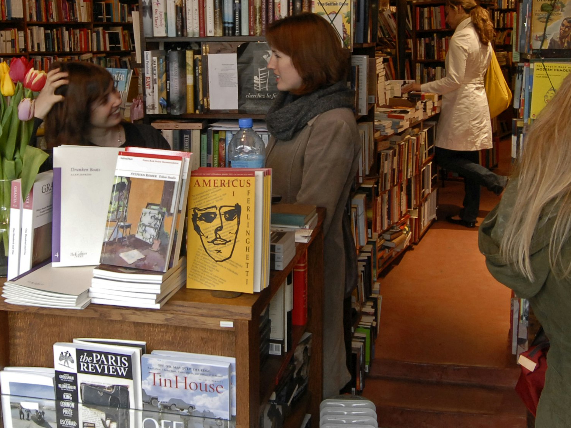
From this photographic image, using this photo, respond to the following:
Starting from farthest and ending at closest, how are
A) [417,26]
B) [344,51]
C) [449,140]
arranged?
[417,26]
[449,140]
[344,51]

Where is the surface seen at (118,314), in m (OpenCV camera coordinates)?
(-0.32, 0.19, 1.43)

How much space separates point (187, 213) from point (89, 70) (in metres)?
1.24

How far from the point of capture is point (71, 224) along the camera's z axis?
152cm

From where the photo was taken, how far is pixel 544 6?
293 cm

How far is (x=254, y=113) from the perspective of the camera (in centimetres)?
331

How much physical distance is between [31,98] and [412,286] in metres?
3.10

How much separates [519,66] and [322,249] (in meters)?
1.55

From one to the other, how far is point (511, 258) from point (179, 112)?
2.33 m

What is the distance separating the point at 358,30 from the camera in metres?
3.36

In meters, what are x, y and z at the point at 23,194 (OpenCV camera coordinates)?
(-0.54, -0.04, 1.50)

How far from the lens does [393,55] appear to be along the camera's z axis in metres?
5.60

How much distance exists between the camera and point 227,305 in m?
1.41

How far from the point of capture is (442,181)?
7.18m

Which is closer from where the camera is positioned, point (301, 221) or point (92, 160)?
point (92, 160)

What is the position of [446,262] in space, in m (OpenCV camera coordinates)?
(1.03, 0.29, 4.74)

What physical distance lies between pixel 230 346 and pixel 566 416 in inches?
26.2

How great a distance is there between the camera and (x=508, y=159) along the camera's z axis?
293 inches

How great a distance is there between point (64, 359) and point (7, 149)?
46 cm

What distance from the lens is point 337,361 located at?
246cm

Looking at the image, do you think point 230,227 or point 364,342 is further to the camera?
point 364,342

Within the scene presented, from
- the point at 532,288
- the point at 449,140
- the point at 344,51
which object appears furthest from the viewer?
the point at 449,140

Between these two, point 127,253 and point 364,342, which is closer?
point 127,253
